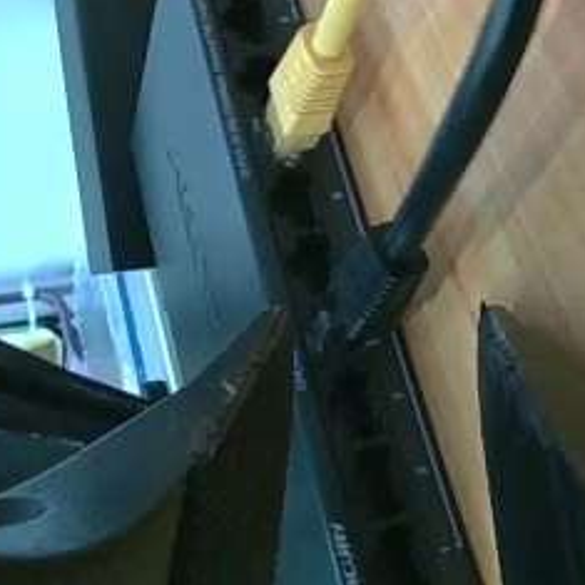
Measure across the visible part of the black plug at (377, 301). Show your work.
Actual size ≈ 1.5 cm
Endpoints: (331, 275), (402, 316)
Apparent size = √((402 - 331)² + (316 - 275)²) = 82 px
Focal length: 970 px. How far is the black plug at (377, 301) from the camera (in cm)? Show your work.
Depth = focal length · actual size / apparent size = 970 · 1.5 / 82 = 17.7 cm
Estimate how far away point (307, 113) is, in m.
0.18
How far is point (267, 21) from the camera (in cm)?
21.1
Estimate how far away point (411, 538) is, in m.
0.17
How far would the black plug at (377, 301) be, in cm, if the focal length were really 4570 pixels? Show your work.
Depth = focal length · actual size / apparent size = 4570 · 1.5 / 82 = 83.6 cm
